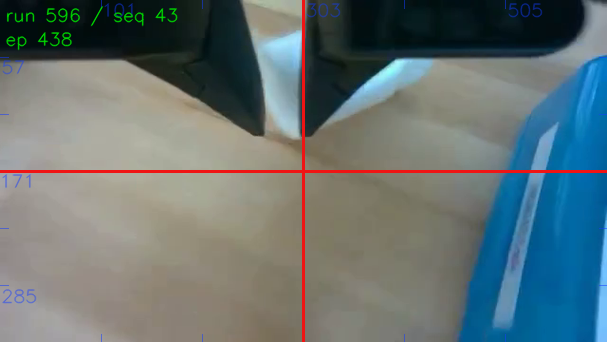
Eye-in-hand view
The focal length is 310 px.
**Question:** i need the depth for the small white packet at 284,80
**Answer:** roughly 6.0 inches

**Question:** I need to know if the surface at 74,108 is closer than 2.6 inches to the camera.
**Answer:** no

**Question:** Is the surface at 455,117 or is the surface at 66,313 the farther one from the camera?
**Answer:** the surface at 455,117

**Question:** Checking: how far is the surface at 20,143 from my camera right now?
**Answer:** roughly 5.4 inches

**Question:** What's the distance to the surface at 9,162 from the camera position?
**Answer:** roughly 5.2 inches

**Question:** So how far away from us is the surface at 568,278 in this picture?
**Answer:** roughly 2.8 inches

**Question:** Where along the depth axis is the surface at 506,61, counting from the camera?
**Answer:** roughly 6.5 inches

